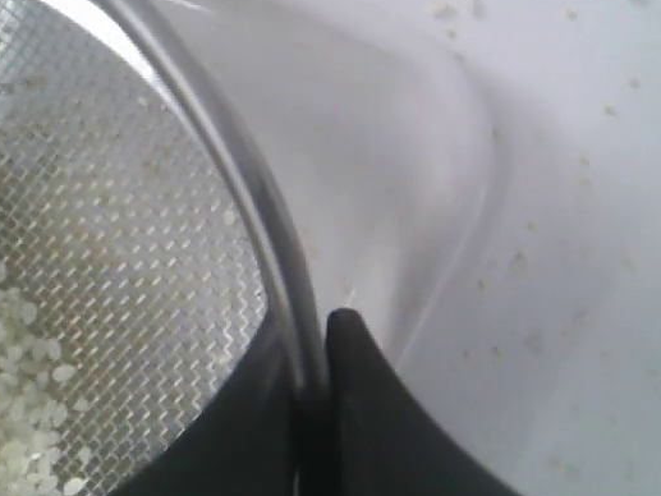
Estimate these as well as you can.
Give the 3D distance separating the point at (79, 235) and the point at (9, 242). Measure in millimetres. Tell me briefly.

As the crow flies, the point at (79, 235) to the point at (9, 242) is 17 millimetres.

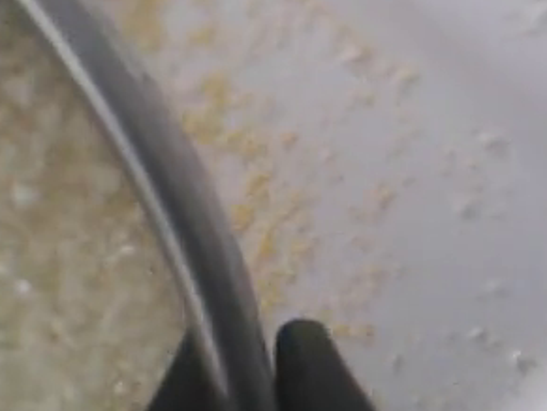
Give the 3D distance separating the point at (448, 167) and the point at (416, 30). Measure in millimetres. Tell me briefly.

As the crow flies, the point at (448, 167) to the point at (416, 30) is 31 millimetres.

